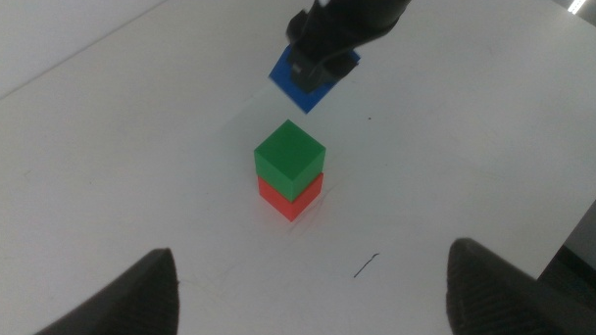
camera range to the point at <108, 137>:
0.568 m
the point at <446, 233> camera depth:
0.495 m
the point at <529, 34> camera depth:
0.635 m
